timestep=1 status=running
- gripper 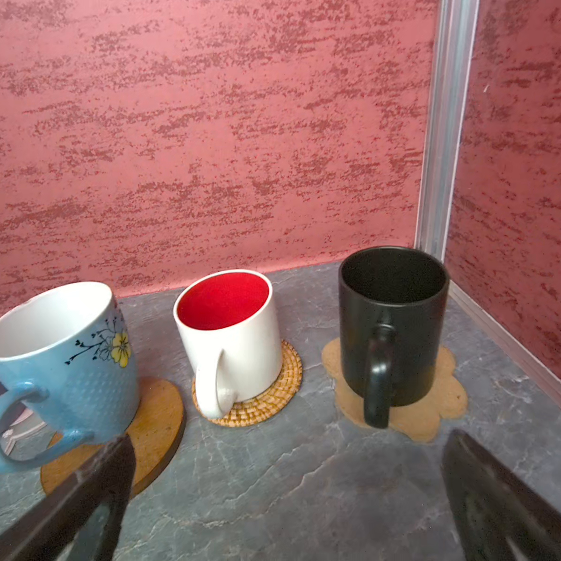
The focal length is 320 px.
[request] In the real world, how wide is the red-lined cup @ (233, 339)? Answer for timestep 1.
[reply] roughly 0.076 m
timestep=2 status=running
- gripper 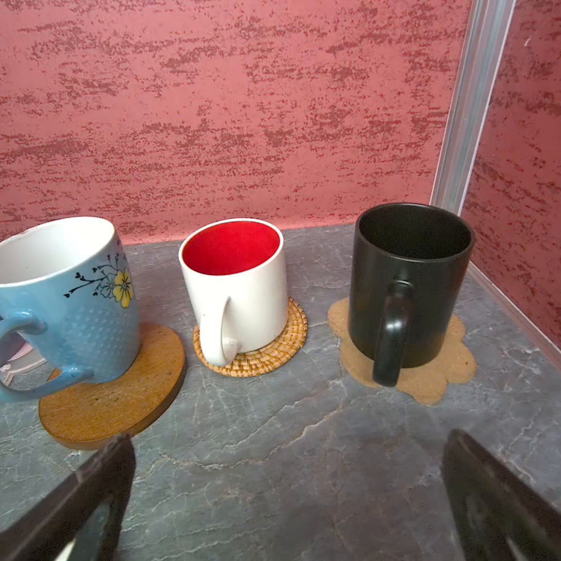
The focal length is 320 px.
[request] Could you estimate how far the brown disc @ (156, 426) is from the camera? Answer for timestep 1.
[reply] roughly 0.264 m
